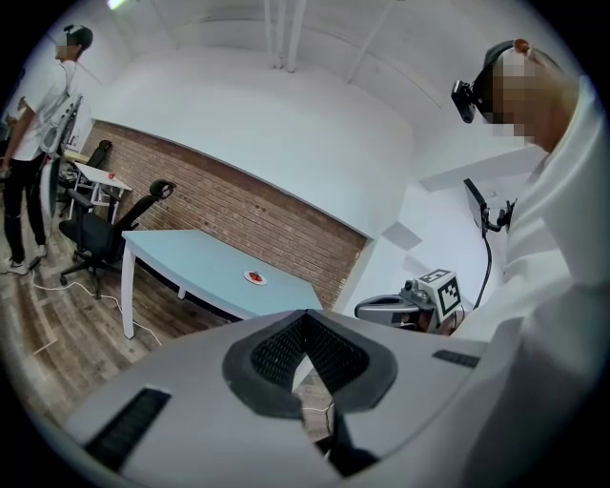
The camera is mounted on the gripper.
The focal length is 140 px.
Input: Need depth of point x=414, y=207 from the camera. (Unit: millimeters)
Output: I'd estimate 1171 millimeters.
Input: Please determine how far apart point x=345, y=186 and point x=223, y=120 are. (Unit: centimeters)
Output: Straight line: 133.8 centimeters.
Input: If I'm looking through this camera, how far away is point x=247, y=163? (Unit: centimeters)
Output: It's 111.3 centimeters away.
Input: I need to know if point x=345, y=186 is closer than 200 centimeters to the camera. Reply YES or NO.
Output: YES.
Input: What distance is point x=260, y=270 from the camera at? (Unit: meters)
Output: About 1.082 meters.
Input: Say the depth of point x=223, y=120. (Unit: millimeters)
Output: Roughly 1033 millimeters from the viewpoint.
